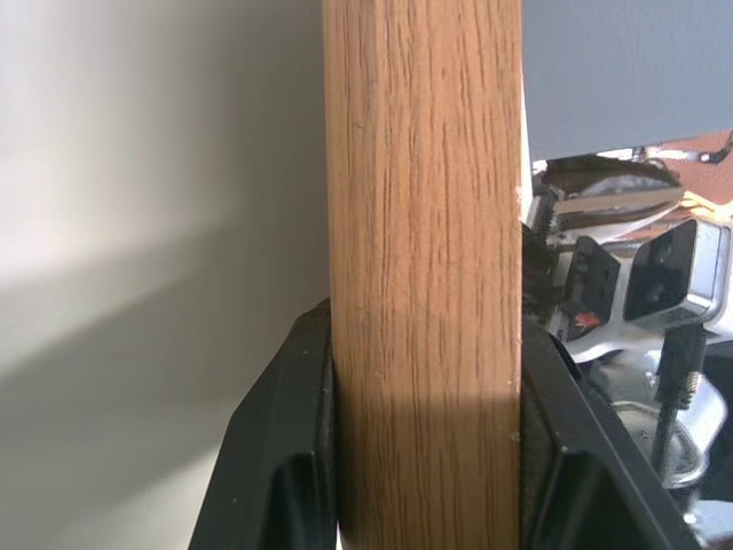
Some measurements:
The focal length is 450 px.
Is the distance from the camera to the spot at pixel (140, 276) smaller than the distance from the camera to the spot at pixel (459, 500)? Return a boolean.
False

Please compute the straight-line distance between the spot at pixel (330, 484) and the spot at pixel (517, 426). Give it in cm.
2.7

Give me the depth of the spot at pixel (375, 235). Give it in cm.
6.3

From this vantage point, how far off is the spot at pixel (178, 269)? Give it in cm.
9.1

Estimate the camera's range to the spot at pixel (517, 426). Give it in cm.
6.4

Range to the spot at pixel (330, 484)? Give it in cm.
6.1

